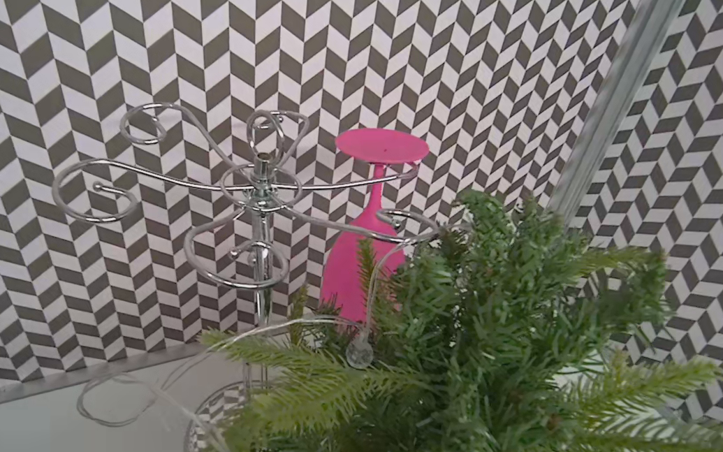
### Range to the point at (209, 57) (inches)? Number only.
17.0

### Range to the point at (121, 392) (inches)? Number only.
20.6

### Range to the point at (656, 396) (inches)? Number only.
8.7

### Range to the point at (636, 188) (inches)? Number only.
29.3

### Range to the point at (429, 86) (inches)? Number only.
23.0

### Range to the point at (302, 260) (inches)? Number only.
24.5

